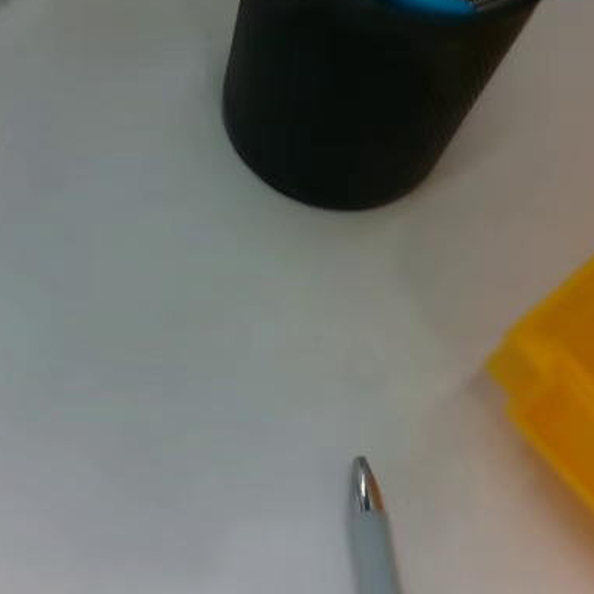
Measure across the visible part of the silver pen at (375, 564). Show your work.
True span ~ 1.1 cm
Opposite edges: (355, 568), (393, 561)
Apparent span = sqrt((393 - 355)**2 + (568 - 561)**2) = 39 px
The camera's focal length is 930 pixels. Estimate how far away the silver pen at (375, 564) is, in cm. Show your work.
Depth = focal length * true span / apparent span = 930 * 1.1 / 39 = 26.2 cm
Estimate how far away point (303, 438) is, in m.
0.284
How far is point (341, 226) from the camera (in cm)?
31.3
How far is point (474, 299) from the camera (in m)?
0.311
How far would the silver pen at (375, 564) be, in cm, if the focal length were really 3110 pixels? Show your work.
Depth = focal length * true span / apparent span = 3110 * 1.1 / 39 = 87.7 cm
